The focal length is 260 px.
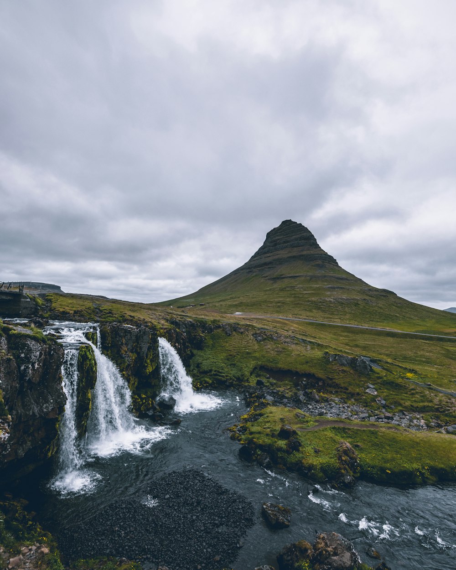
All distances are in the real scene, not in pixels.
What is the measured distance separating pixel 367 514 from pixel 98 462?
29.8m

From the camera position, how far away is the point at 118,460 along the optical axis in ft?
104

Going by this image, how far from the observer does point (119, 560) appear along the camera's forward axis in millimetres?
19281

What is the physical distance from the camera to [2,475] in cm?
2366

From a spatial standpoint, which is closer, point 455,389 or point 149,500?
point 149,500

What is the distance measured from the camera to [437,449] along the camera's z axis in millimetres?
33906

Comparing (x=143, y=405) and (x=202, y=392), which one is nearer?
(x=143, y=405)

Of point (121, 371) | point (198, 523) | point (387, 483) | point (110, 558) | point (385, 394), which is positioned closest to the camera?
point (110, 558)

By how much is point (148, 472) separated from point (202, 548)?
37.2 ft

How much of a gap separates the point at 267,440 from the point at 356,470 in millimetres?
11075

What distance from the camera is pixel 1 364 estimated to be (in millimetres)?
23641

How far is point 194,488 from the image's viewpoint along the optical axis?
89.8ft

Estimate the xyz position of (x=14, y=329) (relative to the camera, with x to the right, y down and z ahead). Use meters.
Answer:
(-23.00, 4.84, 27.70)

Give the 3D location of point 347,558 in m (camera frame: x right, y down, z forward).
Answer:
(8.88, 20.27, 19.08)

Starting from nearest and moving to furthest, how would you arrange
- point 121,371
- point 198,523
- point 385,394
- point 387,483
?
point 198,523 < point 387,483 < point 121,371 < point 385,394

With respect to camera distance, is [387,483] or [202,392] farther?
[202,392]

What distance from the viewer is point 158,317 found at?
73188mm

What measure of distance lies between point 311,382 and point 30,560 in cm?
5286

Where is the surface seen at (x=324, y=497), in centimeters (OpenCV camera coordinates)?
(1014, 2222, 2694)

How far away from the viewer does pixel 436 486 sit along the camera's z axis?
29.3 metres

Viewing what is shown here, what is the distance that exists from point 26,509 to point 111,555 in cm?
971

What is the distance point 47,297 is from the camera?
207 ft

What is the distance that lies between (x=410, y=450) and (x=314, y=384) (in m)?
25.3
